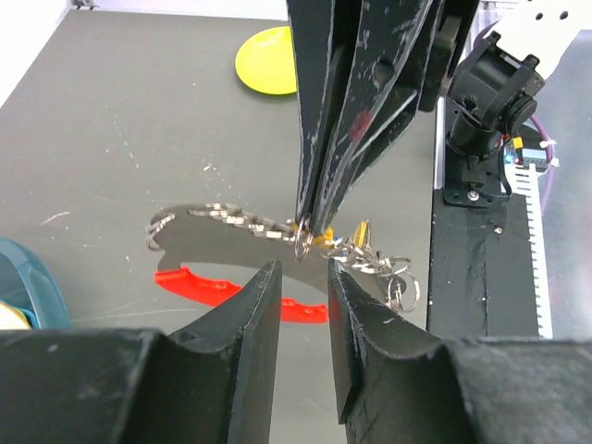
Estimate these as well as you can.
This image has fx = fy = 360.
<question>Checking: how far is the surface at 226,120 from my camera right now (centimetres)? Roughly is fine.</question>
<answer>Around 55 cm.</answer>
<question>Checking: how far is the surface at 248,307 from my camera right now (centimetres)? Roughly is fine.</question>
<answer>Around 9 cm.</answer>
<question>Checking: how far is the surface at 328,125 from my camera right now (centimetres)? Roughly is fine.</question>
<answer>Around 14 cm.</answer>
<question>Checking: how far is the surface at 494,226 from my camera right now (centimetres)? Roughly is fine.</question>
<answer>Around 44 cm.</answer>
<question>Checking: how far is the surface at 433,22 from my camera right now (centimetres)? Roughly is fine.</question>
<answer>Around 12 cm.</answer>
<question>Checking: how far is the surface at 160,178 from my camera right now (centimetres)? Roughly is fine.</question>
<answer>Around 51 cm.</answer>
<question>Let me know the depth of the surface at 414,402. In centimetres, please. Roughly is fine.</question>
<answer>Around 4 cm.</answer>
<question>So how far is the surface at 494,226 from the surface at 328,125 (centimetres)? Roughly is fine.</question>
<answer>approx 37 cm</answer>
